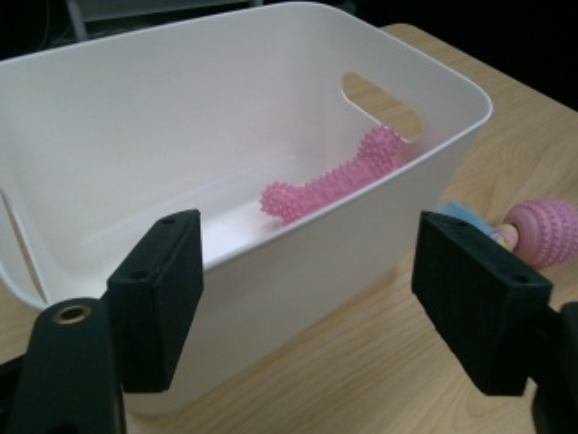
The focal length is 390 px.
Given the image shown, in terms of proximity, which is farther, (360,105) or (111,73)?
(360,105)

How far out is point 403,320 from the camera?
0.967 feet

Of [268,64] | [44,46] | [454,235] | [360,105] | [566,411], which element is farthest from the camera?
[44,46]

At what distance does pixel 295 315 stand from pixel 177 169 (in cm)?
16.6

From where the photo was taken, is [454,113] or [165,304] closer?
[165,304]

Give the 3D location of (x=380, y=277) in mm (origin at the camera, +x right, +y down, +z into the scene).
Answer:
(71, 48, 311)

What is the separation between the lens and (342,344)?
278 mm

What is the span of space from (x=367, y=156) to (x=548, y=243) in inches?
6.03

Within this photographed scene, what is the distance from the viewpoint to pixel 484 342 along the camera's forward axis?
7.6 cm

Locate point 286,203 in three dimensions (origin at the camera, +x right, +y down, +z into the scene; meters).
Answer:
(-0.002, -0.010, 0.293)

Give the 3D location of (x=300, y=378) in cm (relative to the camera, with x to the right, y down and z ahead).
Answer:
(0.8, 10.7, 25.8)

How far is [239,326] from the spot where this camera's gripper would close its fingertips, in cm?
9.8

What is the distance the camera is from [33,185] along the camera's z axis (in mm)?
247

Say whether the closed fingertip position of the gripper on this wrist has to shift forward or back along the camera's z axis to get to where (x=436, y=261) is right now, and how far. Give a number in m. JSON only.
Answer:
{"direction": "back", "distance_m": 0.020}

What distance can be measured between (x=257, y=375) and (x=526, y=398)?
0.180 m

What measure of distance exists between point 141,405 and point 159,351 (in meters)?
0.179

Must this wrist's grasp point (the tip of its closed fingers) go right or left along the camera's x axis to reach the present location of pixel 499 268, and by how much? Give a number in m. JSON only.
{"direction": "right", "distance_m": 0.034}

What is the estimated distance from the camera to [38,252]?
23.3cm

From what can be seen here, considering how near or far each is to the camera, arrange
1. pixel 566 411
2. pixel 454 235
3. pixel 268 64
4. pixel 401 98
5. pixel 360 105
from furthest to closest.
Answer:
pixel 360 105 → pixel 268 64 → pixel 401 98 → pixel 454 235 → pixel 566 411

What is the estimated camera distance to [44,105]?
0.232 m

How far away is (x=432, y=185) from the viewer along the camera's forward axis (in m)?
0.226

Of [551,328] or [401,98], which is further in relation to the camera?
[401,98]

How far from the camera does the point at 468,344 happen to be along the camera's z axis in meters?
0.081

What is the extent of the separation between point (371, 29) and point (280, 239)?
0.650 feet

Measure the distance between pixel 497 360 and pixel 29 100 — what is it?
0.265m

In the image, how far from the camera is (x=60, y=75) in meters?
0.228

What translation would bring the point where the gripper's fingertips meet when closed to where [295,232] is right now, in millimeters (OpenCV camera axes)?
(-3, 0, 41)
